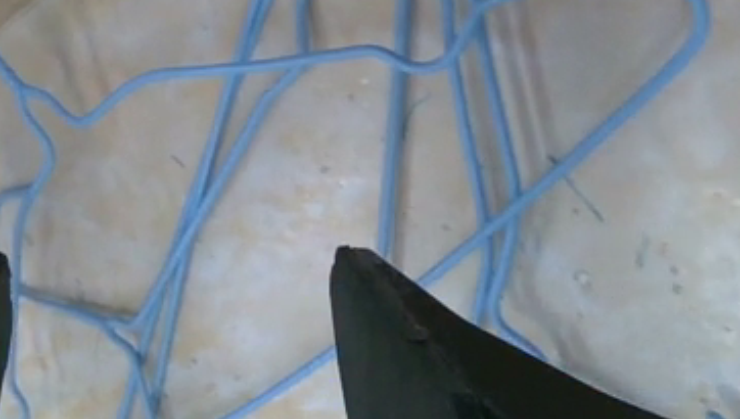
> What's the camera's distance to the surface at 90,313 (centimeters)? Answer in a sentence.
From the lens, the surface at 90,313 is about 38.8 centimeters away.
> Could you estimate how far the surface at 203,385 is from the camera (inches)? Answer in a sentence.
The distance from the camera to the surface at 203,385 is 14.6 inches.
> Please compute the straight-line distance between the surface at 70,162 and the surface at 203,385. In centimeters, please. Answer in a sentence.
Between the surface at 70,162 and the surface at 203,385, the distance is 11.3 centimeters.
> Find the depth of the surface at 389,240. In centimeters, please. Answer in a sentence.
The surface at 389,240 lies at roughly 31.3 centimeters from the camera.
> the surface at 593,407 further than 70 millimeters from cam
Yes
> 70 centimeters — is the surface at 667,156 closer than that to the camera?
Yes
